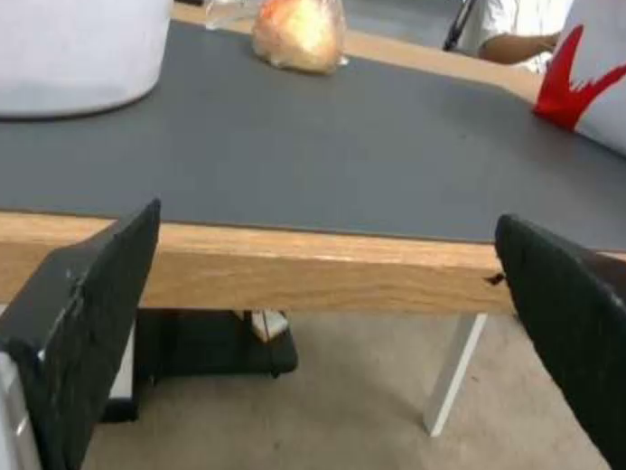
Prompt: Give an estimate of the distance between the point at 486,289 and the bowl at pixel 14,1. Measure in centimetres.
Response: 25.2cm.

Prompt: The ball at pixel 300,24 or the bowl at pixel 14,1, which one's closer?
Response: The bowl.

Prompt: Any idea how far the point at 418,332 is from the point at 4,99, in centimetres?
Response: 150.0cm.

Prompt: camera-to-point at 418,332 minus camera-to-point at 319,5, in centimetres?
Response: 114.0cm.

Prompt: What's the distance to the point at 457,416 from the camera position, in centimetres?
Response: 132.2cm.

Prompt: What's the camera's distance to the point at 4,99, in centimetres?
Response: 20.8cm.

Prompt: Please determine how far apart the point at 344,450 and the ball at pixel 300,24 are. Measure in centimetres.
Response: 91.1cm.

Prompt: is the point at 344,450 nearer to camera compared to the point at 376,390
(Y/N)
Response: Y.

